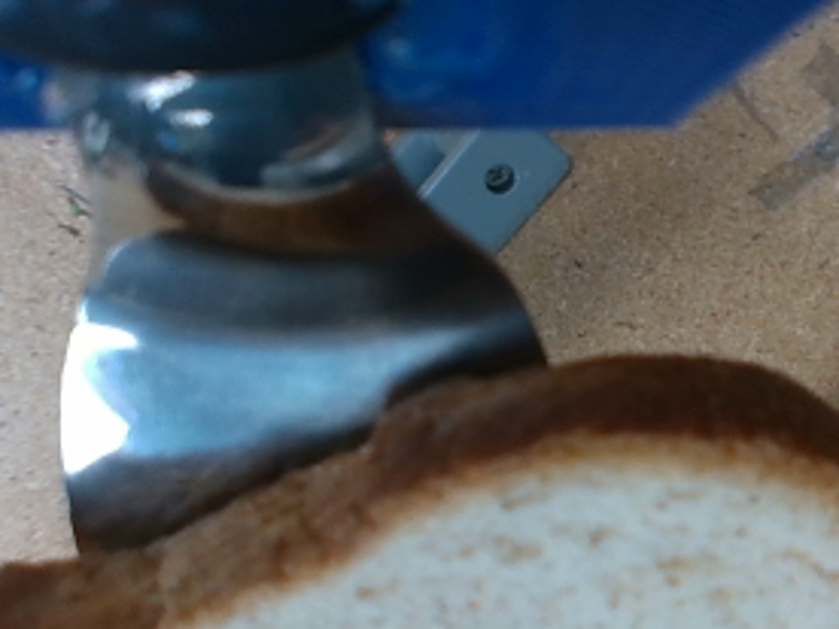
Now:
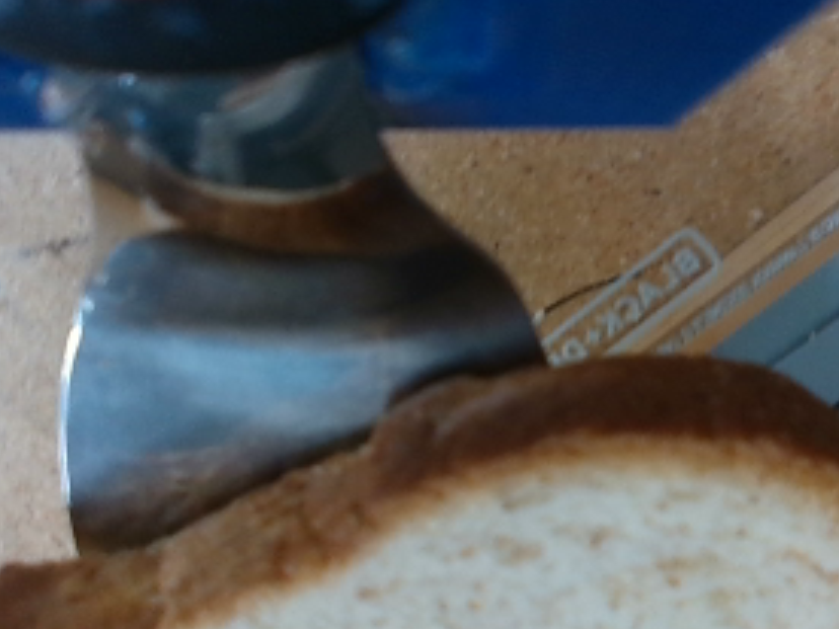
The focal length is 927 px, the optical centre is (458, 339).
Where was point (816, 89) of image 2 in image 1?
[833, 349]
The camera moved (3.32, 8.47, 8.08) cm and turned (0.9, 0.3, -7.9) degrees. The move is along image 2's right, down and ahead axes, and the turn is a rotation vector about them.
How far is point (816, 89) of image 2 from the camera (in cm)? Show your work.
Match in image 1: (833, 349)
Lens distortion: small
Without the rotation = (833, 349) rotated by (-0.9, -0.3, 7.9) degrees = (822, 415)
Disparity in y = 415 − 89 = 326 px
Pixels from centre = 415 − 339 = 76 px
Depth = (focal length × move down − pixels from centre × move ahead) ÷ disparity = (927 × 8.47 − 76 × 8.08) ÷ 326 = (7851.69 − 614.08) ÷ 326 = 7237.61 ÷ 326 = 22.2 cm
